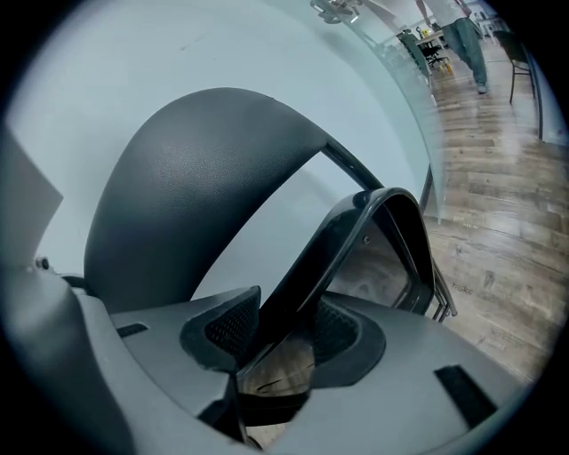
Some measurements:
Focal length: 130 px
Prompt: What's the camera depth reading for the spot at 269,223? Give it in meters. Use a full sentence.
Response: The distance from the camera to the spot at 269,223 is 0.273 m.

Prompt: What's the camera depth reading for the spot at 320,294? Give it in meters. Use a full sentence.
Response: The distance from the camera to the spot at 320,294 is 0.078 m.

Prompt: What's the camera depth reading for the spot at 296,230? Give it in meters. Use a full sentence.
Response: The distance from the camera to the spot at 296,230 is 0.297 m.

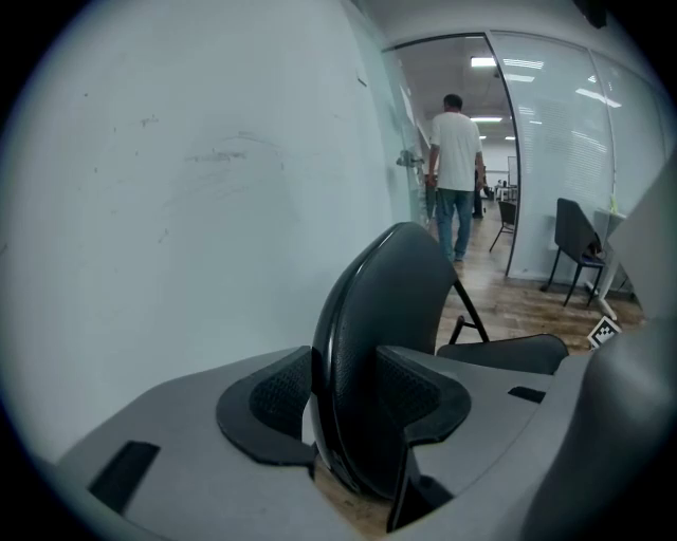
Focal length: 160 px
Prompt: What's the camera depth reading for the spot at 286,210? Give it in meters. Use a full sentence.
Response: The distance from the camera to the spot at 286,210 is 0.309 m.

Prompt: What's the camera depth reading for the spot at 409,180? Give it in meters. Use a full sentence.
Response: The distance from the camera to the spot at 409,180 is 0.693 m.

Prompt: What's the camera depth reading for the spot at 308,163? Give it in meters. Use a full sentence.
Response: The distance from the camera to the spot at 308,163 is 0.338 m.

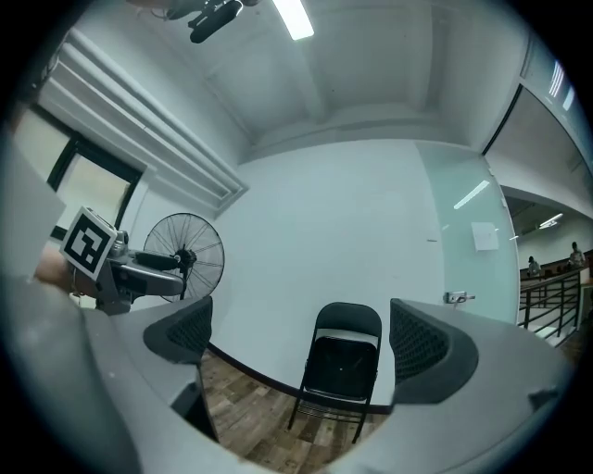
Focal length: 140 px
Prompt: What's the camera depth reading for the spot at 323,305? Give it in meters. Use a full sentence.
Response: The distance from the camera to the spot at 323,305 is 0.981 m.

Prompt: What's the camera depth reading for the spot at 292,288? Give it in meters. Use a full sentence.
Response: The distance from the camera to the spot at 292,288 is 1.112 m.

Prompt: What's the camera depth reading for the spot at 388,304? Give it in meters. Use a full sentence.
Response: The distance from the camera to the spot at 388,304 is 0.817 m.

